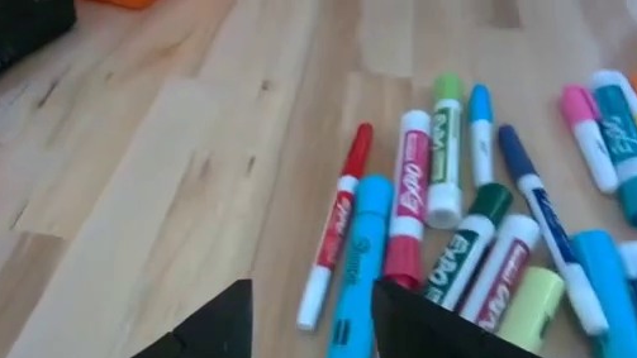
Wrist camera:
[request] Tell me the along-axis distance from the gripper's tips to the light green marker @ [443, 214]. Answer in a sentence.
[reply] The light green marker @ [443, 214] lies ahead of the gripper tips, along the gripper axis, by 102 mm.
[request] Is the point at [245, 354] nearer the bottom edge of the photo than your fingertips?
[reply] Yes.
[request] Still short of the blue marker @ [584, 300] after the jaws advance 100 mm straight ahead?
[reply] No.
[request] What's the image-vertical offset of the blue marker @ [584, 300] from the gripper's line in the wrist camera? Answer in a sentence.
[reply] Viewed through the wrist-mounted camera, the blue marker @ [584, 300] is displaced vertically from the gripper's boresight by 34 mm down.
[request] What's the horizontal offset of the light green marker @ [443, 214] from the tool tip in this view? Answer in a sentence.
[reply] Laterally, the light green marker @ [443, 214] lies away from the gripper tips by 73 mm to the right.
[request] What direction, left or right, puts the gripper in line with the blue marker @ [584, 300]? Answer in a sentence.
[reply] To reach the blue marker @ [584, 300], the hand has to go right.
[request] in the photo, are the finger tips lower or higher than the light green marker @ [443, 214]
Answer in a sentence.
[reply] The finger tips are lower in the photo.
